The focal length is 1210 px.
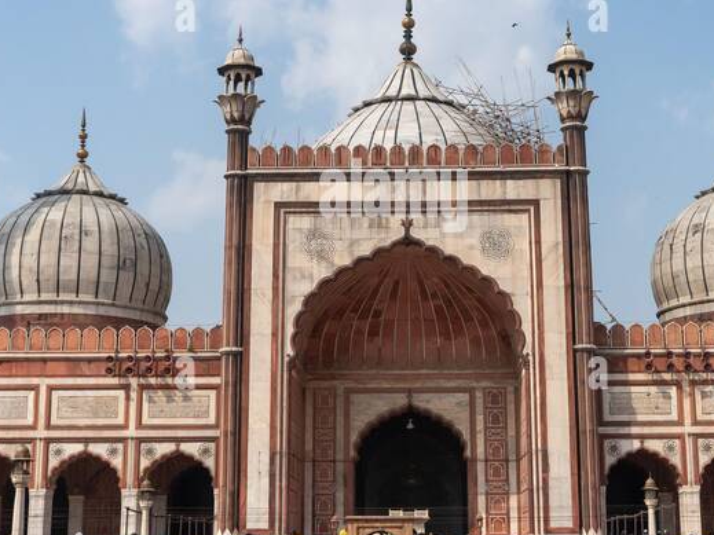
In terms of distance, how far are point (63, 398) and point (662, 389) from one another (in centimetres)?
1502

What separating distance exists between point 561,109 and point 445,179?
3.43 metres

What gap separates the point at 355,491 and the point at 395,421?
2.14 metres

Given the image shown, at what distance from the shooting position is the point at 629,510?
1261 inches

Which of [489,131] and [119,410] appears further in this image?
[489,131]

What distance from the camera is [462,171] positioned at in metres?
29.9

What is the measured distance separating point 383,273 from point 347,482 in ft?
17.6

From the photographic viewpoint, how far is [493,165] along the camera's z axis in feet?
98.4

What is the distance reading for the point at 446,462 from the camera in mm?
32159

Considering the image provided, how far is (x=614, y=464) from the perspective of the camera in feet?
98.0

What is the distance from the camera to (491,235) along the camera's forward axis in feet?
96.9

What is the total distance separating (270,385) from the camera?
28.4m

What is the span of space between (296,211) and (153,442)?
6735 millimetres

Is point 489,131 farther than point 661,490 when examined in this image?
Yes

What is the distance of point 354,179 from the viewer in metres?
29.9

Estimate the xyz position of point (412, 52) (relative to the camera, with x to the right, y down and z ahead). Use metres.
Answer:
(1.83, -7.09, 39.89)

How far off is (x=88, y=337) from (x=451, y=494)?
10.3 m

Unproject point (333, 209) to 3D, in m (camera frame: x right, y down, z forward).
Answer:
(-0.56, -1.41, 29.70)

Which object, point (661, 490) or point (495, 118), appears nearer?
point (661, 490)

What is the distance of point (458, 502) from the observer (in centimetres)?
3175

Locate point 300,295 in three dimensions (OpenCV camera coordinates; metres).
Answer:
(-1.34, 0.66, 29.07)
